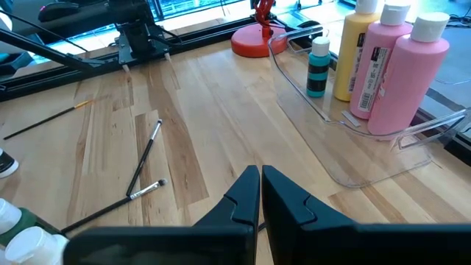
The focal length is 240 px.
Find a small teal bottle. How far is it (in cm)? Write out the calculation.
Location: (319, 55)
Opposite edges: (316, 97), (321, 36)
Apparent size = √((321 - 316)² + (97 - 36)²) = 61 px
True size ≈ 10.4 cm
Depth = focal length · true size / apparent size = 240 · 10.4 / 61 = 40.9 cm
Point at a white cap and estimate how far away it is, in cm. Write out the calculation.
Location: (430, 23)
Opposite edges: (416, 20), (442, 32)
Apparent size = √((442 - 416)² + (32 - 20)²) = 29 px
True size ≈ 2.8 cm
Depth = focal length · true size / apparent size = 240 · 2.8 / 29 = 23.2 cm
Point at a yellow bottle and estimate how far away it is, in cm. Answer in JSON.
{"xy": [365, 15], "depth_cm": 31.6}
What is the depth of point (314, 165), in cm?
32.9
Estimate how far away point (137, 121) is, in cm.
44.7
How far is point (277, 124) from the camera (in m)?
0.397
